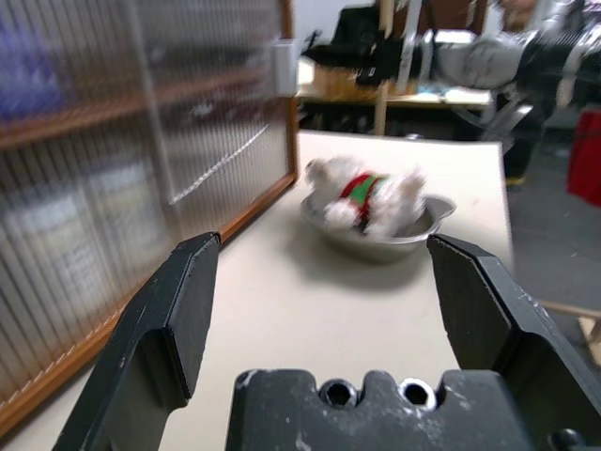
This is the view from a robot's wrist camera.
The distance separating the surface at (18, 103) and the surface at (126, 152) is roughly 6.8 centimeters.
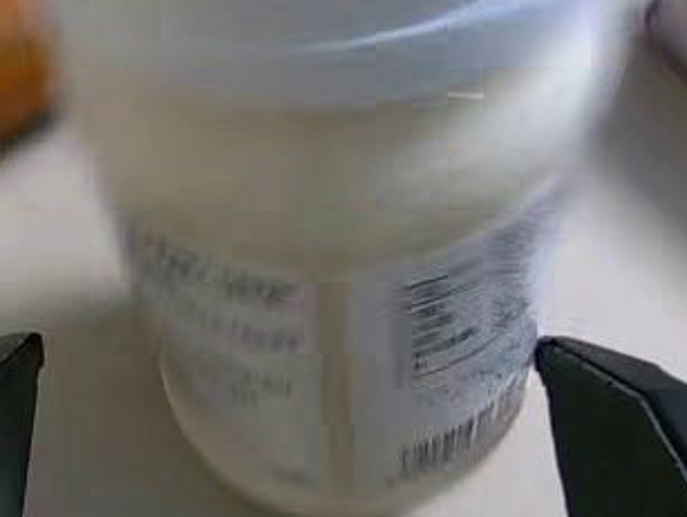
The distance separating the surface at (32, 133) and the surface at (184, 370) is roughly 8.2 centimeters.
